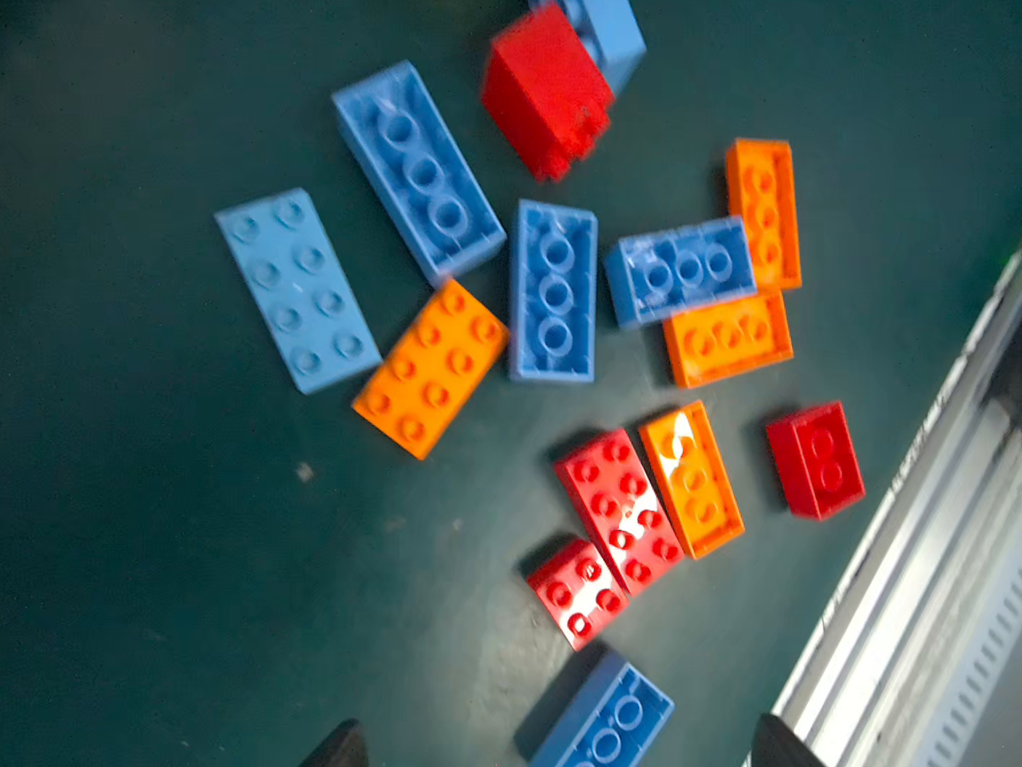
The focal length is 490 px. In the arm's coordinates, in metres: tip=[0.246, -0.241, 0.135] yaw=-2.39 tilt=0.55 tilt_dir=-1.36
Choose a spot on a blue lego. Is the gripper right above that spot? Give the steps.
Blue lego: pixel (275, 236)
Spot straight below the gripper: (475, 561)
Gap right in the image: about -0.075 m
Gap up in the image: about 0.119 m
Image right, in the arm's axes = (cos(yaw), sin(yaw)) = (cos(-2.39), sin(-2.39)) = (-0.731, -0.683)
Image up, in the arm's axes = (-sin(yaw), cos(yaw)) = (0.683, -0.731)
Move = gap right * image right + gap up * image up = -0.075 * (-0.731, -0.683) + 0.119 * (0.683, -0.731) = (0.136, -0.036) m
Goal = tip + move = (0.246, -0.241) + (0.136, -0.036) = (0.382, -0.277) m
Distance to move = sqrt(0.136^2 + (-0.036)^2) = 0.141 m
Lined up (within 0.02 m)? 0.141 >= 0.02, so no
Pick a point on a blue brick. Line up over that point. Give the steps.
Blue brick: pixel (396, 133)
Spot straight below the gripper: (475, 561)
Gap right in the image: about -0.032 m
Gap up in the image: about 0.158 m
Image right, in the arm's axes = (cos(yaw), sin(yaw)) = (cos(-2.39), sin(-2.39)) = (-0.731, -0.683)
Image up, in the arm's axes = (-sin(yaw), cos(yaw)) = (0.683, -0.731)
Move = gap right * image right + gap up * image up = -0.032 * (-0.731, -0.683) + 0.158 * (0.683, -0.731) = (0.131, -0.094) m
Goal = tip + move = (0.246, -0.241) + (0.131, -0.094) = (0.377, -0.335) m
Distance to move = sqrt(0.131^2 + (-0.094)^2) = 0.161 m
Lined up to begin with (within 0.02 m)? 0.161 >= 0.02, so no
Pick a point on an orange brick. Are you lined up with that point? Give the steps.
Orange brick: pixel (425, 381)
Spot straight below the gripper: (475, 561)
Gap right in the image: about -0.021 m
Gap up in the image: about 0.071 m
Image right, in the arm's axes = (cos(yaw), sin(yaw)) = (cos(-2.39), sin(-2.39)) = (-0.731, -0.683)
Image up, in the arm's axes = (-sin(yaw), cos(yaw)) = (0.683, -0.731)
Move = gap right * image right + gap up * image up = -0.021 * (-0.731, -0.683) + 0.071 * (0.683, -0.731) = (0.064, -0.038) m
Goal = tip + move = (0.246, -0.241) + (0.064, -0.038) = (0.310, -0.279) m
Distance to move = sqrt(0.064^2 + (-0.038)^2) = 0.074 m
Lined up (within 0.02 m)? 0.074 >= 0.02, so no
